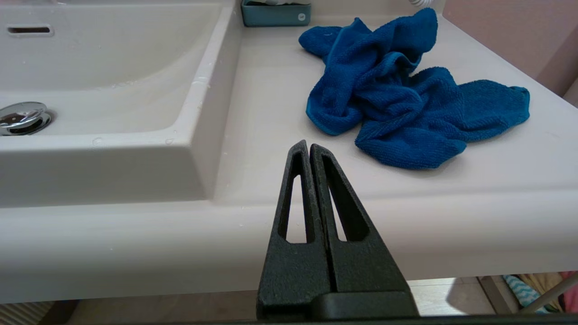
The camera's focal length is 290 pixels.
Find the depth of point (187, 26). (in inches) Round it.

17

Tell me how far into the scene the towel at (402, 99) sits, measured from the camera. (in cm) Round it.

25

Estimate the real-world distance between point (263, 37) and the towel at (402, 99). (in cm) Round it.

30

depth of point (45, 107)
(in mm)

421

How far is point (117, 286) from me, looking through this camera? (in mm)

209

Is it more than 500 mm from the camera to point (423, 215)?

no

